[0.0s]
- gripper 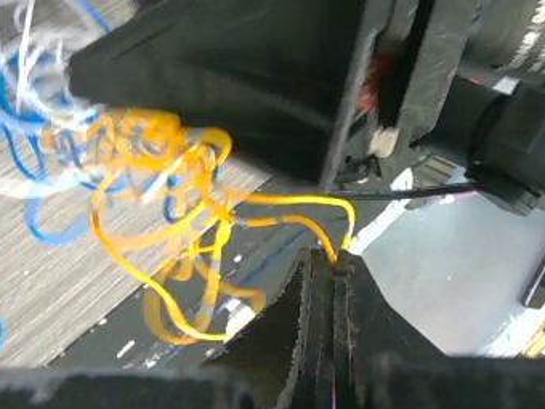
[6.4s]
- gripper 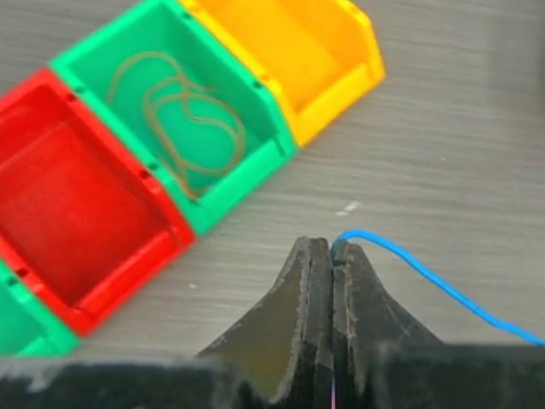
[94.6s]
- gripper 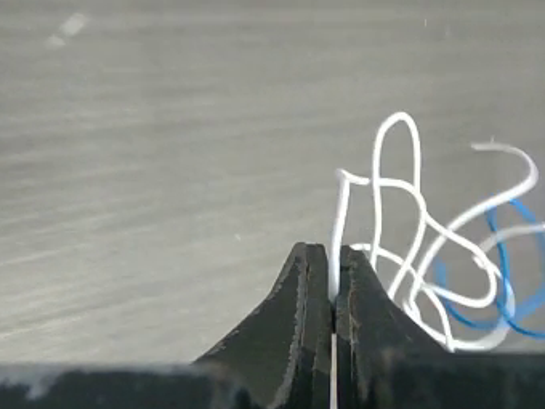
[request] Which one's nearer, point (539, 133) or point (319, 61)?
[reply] In the comparison between point (539, 133) and point (319, 61), the closer to the camera is point (319, 61).
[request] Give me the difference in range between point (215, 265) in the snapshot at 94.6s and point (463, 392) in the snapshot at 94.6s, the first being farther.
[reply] The extra depth of point (215, 265) in the snapshot at 94.6s over point (463, 392) in the snapshot at 94.6s is 34.6 cm.
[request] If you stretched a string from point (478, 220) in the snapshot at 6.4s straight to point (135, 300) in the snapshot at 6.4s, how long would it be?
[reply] In the real scene, point (478, 220) in the snapshot at 6.4s and point (135, 300) in the snapshot at 6.4s are separated by 32.9 cm, point to point.
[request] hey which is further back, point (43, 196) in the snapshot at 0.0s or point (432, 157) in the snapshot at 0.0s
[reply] Between point (43, 196) in the snapshot at 0.0s and point (432, 157) in the snapshot at 0.0s, the greater distance from the camera belongs to point (432, 157) in the snapshot at 0.0s.
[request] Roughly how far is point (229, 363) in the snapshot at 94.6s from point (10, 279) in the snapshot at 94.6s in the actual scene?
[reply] Measured point to point, point (229, 363) in the snapshot at 94.6s and point (10, 279) in the snapshot at 94.6s are 27.9 cm apart.
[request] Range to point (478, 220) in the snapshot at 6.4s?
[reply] Looking through the camera, point (478, 220) in the snapshot at 6.4s is about 60.5 cm away.
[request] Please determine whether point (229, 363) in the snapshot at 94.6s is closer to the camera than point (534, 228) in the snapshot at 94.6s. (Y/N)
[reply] Y
